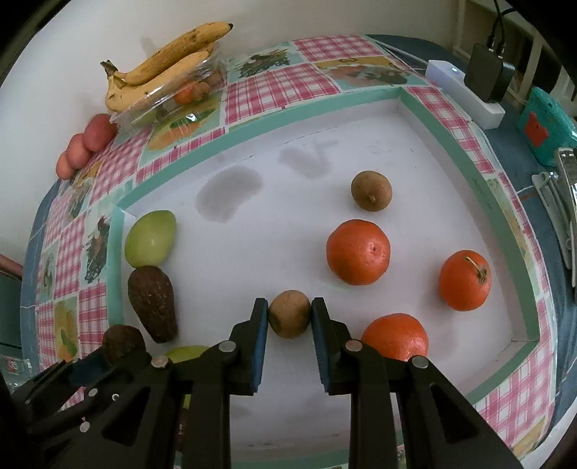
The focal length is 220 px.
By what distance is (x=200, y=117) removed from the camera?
8.59 inches

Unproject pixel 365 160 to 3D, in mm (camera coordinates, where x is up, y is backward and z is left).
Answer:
(68, -154, -60)

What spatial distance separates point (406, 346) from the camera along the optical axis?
84 mm

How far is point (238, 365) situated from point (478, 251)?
0.165 metres

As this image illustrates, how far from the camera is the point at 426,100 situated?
0.161 m

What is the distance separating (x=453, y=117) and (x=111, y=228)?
356mm

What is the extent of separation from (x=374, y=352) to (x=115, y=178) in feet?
1.110

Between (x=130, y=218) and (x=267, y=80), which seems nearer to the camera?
(x=130, y=218)

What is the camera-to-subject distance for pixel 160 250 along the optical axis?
0.145 m

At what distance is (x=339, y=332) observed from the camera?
9.1 cm

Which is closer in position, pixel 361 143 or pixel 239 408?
pixel 239 408

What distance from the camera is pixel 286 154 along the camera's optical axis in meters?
0.170

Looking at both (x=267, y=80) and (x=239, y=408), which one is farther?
(x=267, y=80)

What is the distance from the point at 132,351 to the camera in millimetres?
103

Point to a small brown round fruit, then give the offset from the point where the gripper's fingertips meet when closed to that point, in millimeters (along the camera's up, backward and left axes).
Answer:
[289, 319], offset (0, 19, 0)

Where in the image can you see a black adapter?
[475,90]

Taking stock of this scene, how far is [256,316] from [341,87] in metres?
0.228

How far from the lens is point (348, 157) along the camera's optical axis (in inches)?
6.20

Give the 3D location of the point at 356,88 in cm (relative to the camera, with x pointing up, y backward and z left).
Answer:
(16.6, -17.9, -7.2)
